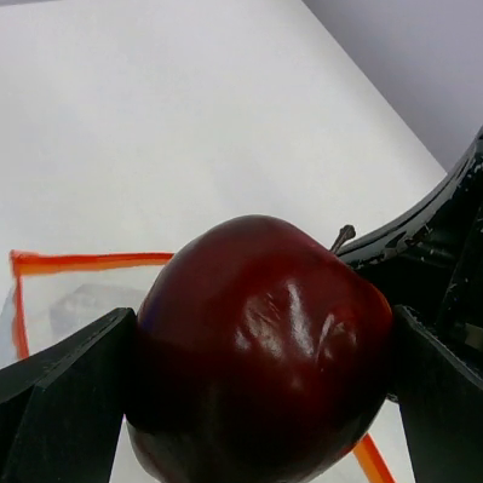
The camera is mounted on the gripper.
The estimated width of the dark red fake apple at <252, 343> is 66 mm.
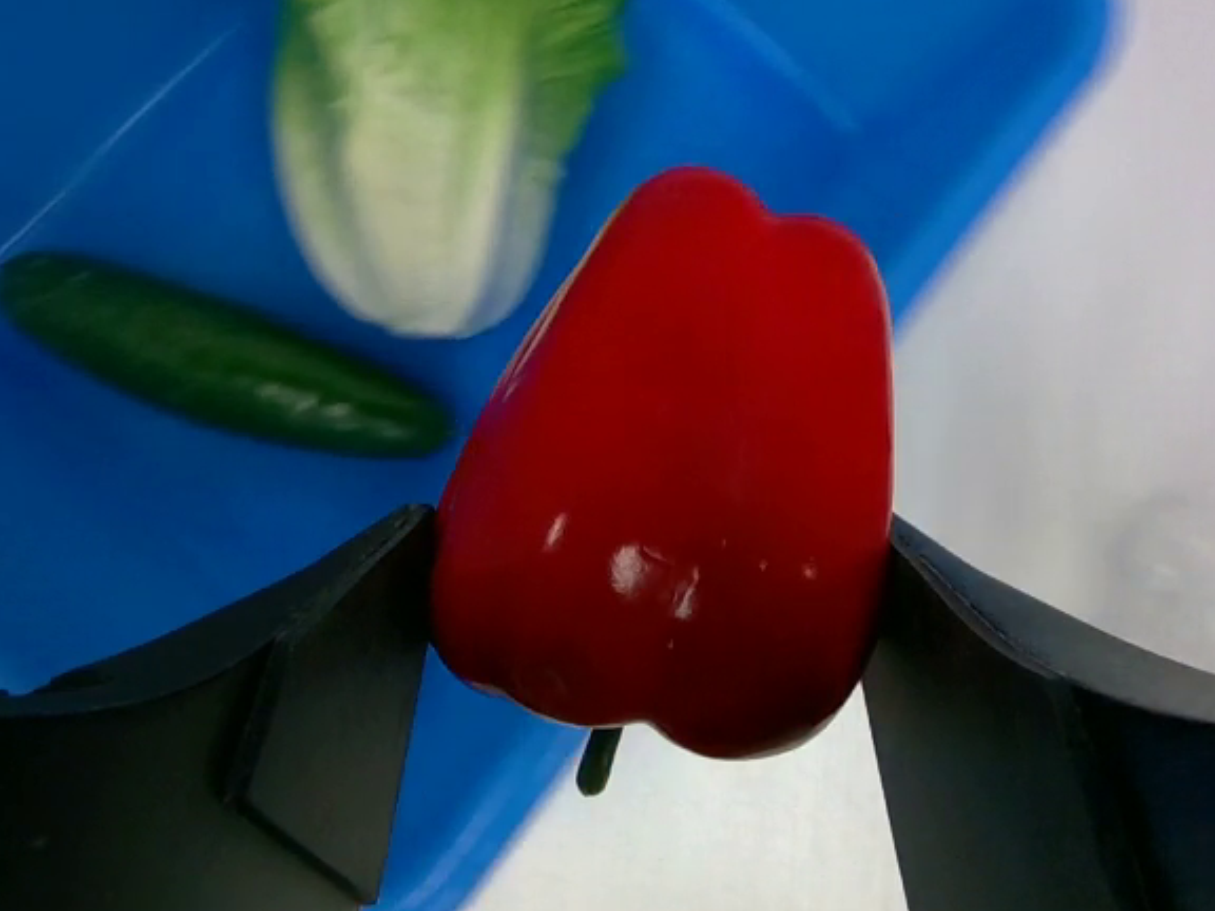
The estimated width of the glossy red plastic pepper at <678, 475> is 61 mm.
